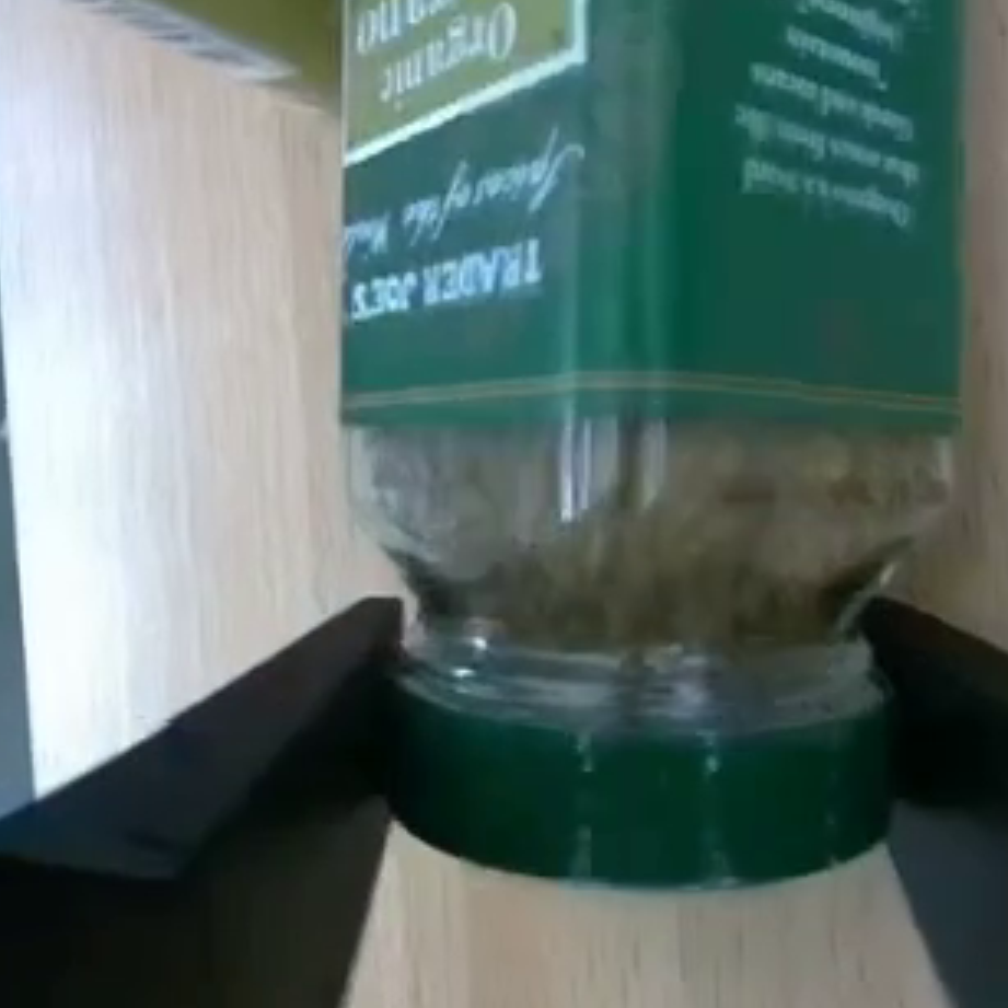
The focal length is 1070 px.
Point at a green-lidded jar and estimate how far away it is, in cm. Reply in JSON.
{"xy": [655, 300], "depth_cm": 7.8}
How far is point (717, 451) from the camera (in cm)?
8.1
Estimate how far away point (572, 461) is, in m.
0.08
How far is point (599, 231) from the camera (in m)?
0.08
